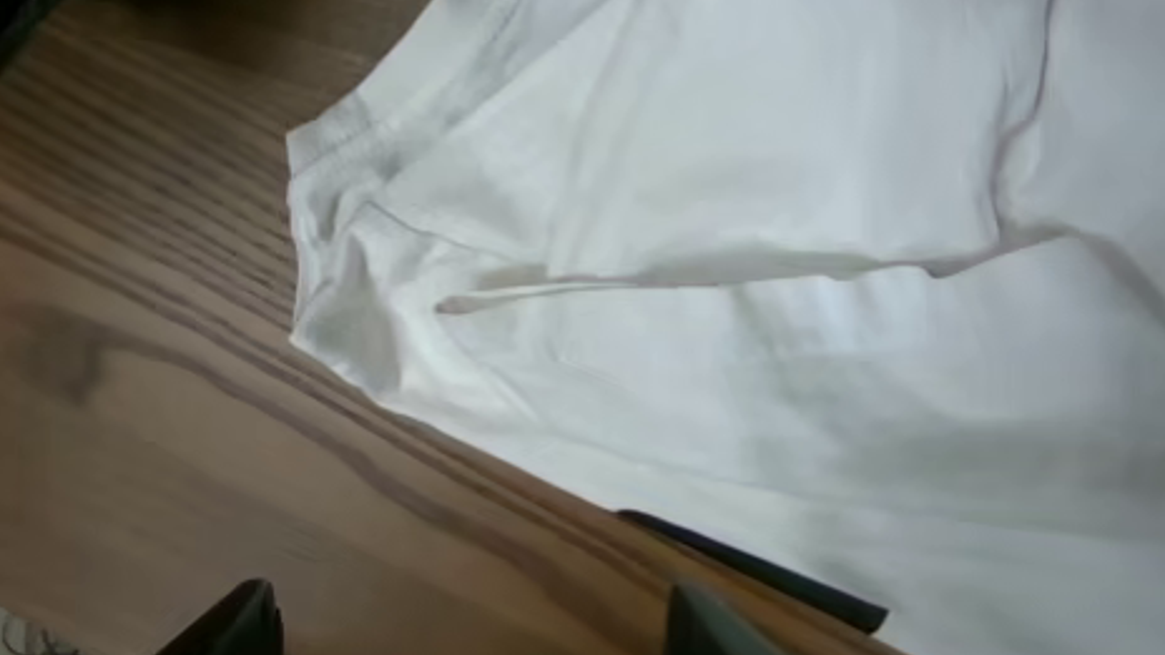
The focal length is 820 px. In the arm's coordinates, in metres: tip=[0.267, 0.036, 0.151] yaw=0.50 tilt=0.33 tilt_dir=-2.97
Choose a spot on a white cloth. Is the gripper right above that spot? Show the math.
White cloth: at (787, 191)
Going straight down, the gripper lands at: (647, 271)
Error right in the picture ~ 0.035 m
Error up in the picture ~ 0.025 m
Picture right, in the arm's axes = (cos(yaw), sin(yaw)) = (cos(0.50), sin(0.50)) = (0.878, 0.479)
Picture up, in the arm's axes = (-sin(yaw), cos(yaw)) = (-0.479, 0.878)
Move = error right * picture right + error up * picture up = 0.035 * (0.878, 0.479) + 0.025 * (-0.479, 0.878) = (0.019, 0.039) m
New position = tip + move = (0.267, 0.036) + (0.019, 0.039) = (0.286, 0.075) m
Distance to move = sqrt(0.019**2 + 0.039**2) = 0.043 m
Lined up (within 0.02 m)? 0.043 >= 0.02, so no
